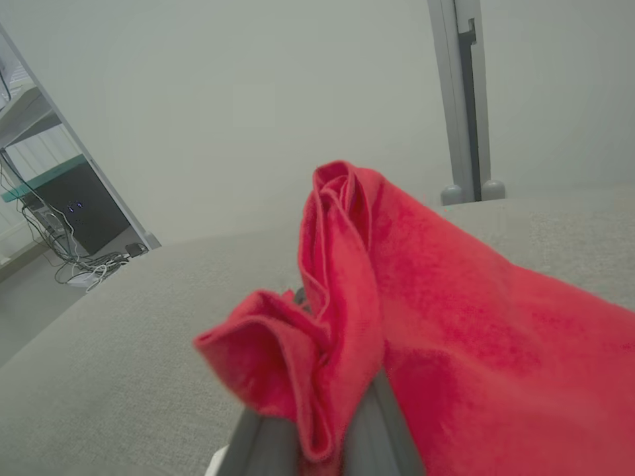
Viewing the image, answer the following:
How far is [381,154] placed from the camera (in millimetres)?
660

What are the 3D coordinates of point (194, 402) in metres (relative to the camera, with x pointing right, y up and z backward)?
(-0.086, -0.115, -0.219)

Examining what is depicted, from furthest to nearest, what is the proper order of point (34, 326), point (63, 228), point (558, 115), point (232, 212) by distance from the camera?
point (63, 228) > point (34, 326) > point (232, 212) > point (558, 115)

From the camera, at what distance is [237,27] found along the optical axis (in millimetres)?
634

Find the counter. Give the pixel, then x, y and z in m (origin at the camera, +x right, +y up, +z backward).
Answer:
[92, 363], at (-0.227, -0.126, -0.317)

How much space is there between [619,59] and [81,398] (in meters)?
0.759

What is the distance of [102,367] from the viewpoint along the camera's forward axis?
0.301m

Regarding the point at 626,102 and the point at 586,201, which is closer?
the point at 586,201

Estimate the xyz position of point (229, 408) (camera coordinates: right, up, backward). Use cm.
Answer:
(-5.8, -11.2, -20.6)

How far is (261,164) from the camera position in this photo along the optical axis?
2.569ft

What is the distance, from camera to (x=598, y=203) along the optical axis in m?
0.273

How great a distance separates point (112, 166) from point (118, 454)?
0.984m

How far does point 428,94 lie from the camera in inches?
22.56

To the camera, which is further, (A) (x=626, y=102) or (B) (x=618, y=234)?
(A) (x=626, y=102)

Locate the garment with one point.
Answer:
(456, 317)

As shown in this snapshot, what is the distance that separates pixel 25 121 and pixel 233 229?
1106 mm

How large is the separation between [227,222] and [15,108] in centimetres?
95.1

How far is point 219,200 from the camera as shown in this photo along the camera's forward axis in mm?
898

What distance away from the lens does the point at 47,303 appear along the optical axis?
6.089ft
